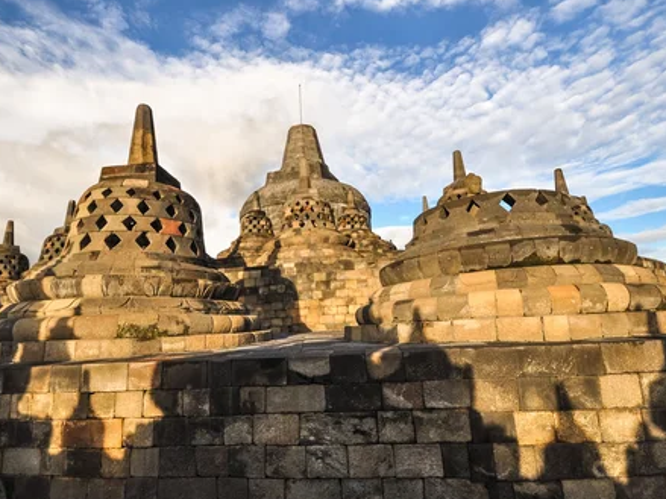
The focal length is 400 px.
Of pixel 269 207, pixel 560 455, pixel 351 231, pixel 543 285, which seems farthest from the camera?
pixel 269 207

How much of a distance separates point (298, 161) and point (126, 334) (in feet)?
102

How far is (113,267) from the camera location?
5.76m

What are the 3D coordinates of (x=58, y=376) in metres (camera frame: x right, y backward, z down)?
(-2.79, -4.01, 1.29)

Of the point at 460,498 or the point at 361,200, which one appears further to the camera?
the point at 361,200

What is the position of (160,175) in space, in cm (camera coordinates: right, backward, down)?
(-310, -704, -133)

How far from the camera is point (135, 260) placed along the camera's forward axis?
5.93 meters

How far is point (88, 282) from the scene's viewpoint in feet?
17.7

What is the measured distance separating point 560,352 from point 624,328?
1124mm

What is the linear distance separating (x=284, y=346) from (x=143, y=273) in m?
2.31

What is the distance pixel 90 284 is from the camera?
5397mm

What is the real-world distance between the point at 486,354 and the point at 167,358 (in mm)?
3196

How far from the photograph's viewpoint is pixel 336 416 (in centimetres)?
371

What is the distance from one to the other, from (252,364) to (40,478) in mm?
2397

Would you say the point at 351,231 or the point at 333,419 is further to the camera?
the point at 351,231

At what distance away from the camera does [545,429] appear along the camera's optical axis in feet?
11.7

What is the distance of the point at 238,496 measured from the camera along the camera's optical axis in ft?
12.1

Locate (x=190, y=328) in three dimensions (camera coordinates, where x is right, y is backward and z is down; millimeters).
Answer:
(-1963, -5457, 1081)

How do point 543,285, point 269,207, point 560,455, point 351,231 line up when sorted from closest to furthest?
point 560,455 → point 543,285 → point 351,231 → point 269,207

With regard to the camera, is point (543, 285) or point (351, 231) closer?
point (543, 285)

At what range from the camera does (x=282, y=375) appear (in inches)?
149

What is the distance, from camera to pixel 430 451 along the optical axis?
11.8 ft

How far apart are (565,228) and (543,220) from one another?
0.29 metres
